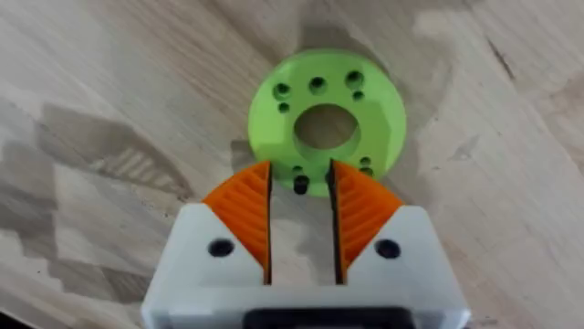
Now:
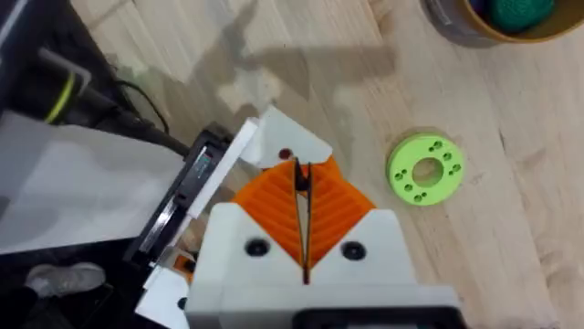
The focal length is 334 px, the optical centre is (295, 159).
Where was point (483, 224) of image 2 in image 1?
[501, 219]
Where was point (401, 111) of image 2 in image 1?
[262, 71]
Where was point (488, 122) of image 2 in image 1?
[458, 32]
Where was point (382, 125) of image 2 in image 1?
[239, 108]
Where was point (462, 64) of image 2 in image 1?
out of view
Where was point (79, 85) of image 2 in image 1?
moved
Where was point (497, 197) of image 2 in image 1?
[520, 170]
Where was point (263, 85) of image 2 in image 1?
[6, 106]
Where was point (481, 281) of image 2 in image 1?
[522, 298]
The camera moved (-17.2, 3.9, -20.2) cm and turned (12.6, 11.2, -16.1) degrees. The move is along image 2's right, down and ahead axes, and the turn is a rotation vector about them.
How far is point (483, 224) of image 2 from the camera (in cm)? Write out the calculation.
In image 1: (501, 219)
Lens distortion: small
Without the rotation = (501, 219) rotated by (-12.6, -11.2, 16.1) degrees = (399, 336)
Parallax in y = 336 - 224 = 112 px
Pixels from centre = 336 - 159 = 177 px
Depth = (focal length * move down - pixels from centre * move ahead) / parallax = (334 * 3.9 - 177 * (-20.2)) / 112 = (1302.6 - (-3575.4)) / 112 = 4878 / 112 = 43.6 cm
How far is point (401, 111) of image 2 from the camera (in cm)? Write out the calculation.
In image 1: (262, 71)
Lens distortion: small
Without the rotation = (262, 71) rotated by (-12.6, -11.2, 16.1) degrees = (213, 129)
Parallax in x = 213 - 401 = -188 px
Pixels from centre = 213 - 295 = -82 px
Depth = (focal length * move right - pixels from centre * move ahead) / parallax = (334 * (-17.2) - (-82) * (-20.2)) / (-188) = (-5744.8 - 1656.4) / (-188) = -7401.2 / (-188) = 39.4 cm
